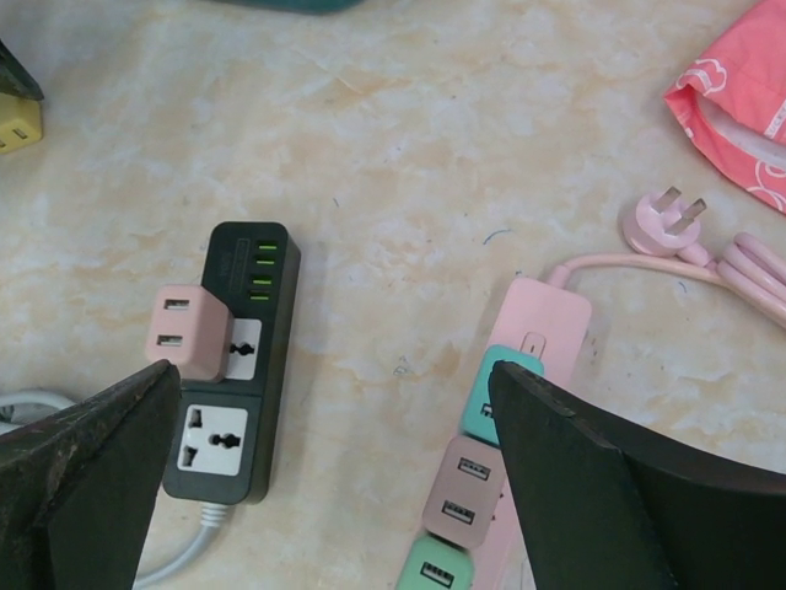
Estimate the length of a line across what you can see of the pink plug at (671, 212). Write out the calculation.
Actual size ~ 3.6 cm
Endpoints: (663, 255), (677, 189)
Size in the image = sqrt((677 - 663)**2 + (255 - 189)**2) = 67 px
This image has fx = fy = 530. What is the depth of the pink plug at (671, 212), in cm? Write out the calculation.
Depth = focal length * actual size / size in the image = 530 * 3.6 / 67 = 28.5 cm
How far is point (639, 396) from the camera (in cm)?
28.2
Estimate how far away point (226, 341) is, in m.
0.283
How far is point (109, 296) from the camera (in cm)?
34.9
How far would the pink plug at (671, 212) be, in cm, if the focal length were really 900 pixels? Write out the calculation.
Depth = focal length * actual size / size in the image = 900 * 3.6 / 67 = 48.4 cm
